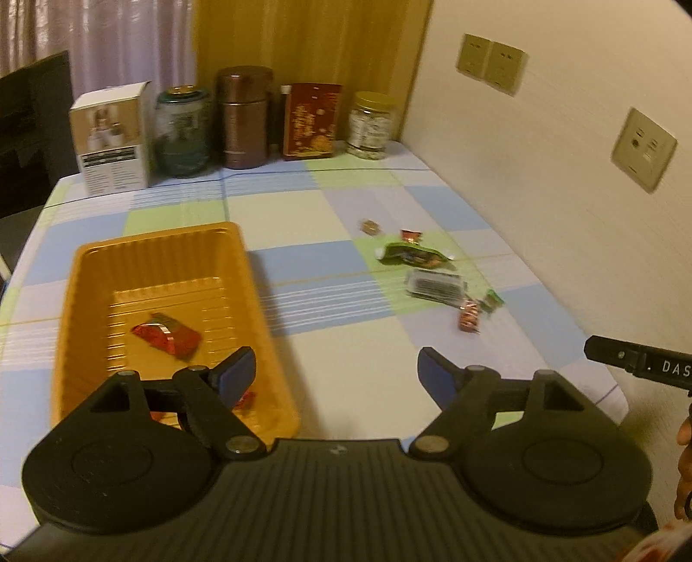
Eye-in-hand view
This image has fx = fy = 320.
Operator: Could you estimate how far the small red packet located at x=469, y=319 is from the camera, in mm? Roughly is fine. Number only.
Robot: 380
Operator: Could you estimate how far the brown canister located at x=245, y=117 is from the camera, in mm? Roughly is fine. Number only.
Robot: 530
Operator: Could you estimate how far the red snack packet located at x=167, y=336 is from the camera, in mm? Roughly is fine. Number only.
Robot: 286
